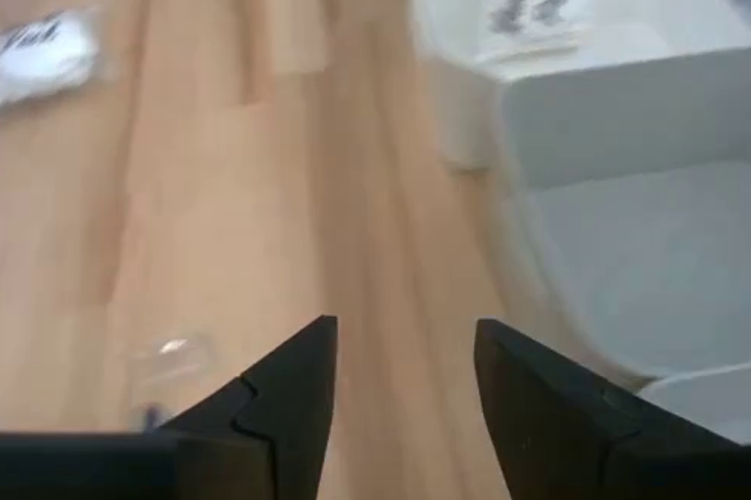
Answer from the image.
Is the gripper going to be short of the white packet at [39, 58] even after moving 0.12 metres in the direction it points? yes
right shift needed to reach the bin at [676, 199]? yes
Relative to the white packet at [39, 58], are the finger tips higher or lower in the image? lower
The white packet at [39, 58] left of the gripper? yes
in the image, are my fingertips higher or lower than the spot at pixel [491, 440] higher
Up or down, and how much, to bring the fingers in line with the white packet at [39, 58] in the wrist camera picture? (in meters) 0.061 metres up
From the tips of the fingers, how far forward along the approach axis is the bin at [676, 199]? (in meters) 0.170 metres
